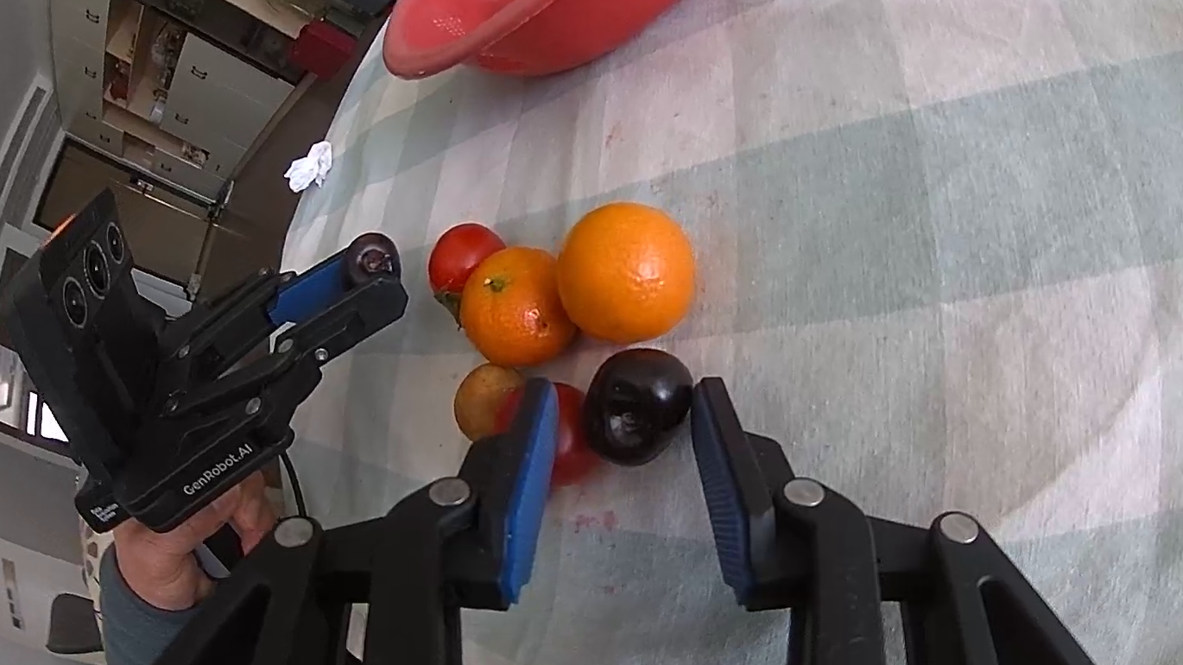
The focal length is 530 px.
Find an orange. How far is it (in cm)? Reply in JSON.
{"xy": [624, 262], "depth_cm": 12.7}
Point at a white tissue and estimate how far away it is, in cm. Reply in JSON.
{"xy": [313, 168], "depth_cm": 37.1}
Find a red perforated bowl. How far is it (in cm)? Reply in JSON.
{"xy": [456, 12], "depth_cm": 24.5}
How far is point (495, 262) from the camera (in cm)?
15.9
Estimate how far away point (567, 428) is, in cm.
12.7
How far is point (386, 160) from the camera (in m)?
0.309
